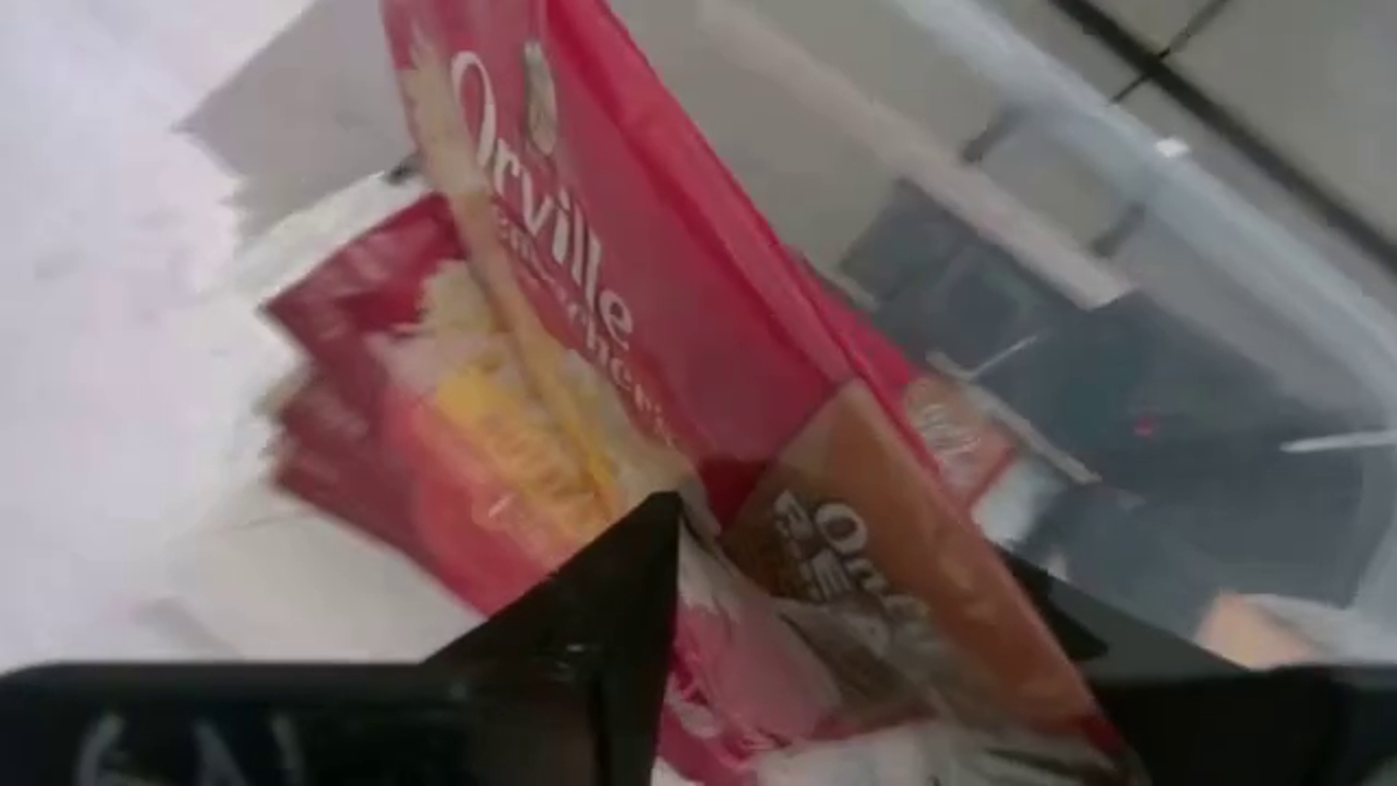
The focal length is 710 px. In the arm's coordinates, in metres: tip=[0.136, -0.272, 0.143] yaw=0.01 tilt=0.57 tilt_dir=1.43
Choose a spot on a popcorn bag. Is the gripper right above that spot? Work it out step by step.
Popcorn bag: pixel (634, 374)
Where the gripper would land: (768, 517)
Offset right in the picture ≈ -0.021 m
Offset up in the picture ≈ 0.018 m
Picture right, in the arm's axes = (cos(yaw), sin(yaw)) = (cos(0.01), sin(0.01)) = (1.000, 0.010)
Picture up, in the arm's axes = (-sin(yaw), cos(yaw)) = (-0.010, 1.000)
Move = offset right · picture right + offset up · picture up = -0.021 · (1.000, 0.010) + 0.018 · (-0.010, 1.000) = (-0.021, 0.018) m
Target = tip + move = (0.136, -0.272) + (-0.021, 0.018) = (0.115, -0.254) m
Distance to move = √((-0.021)² + 0.018²) = 0.028 m
Lined up (within 0.02 m)? 0.028 ≥ 0.02, so no
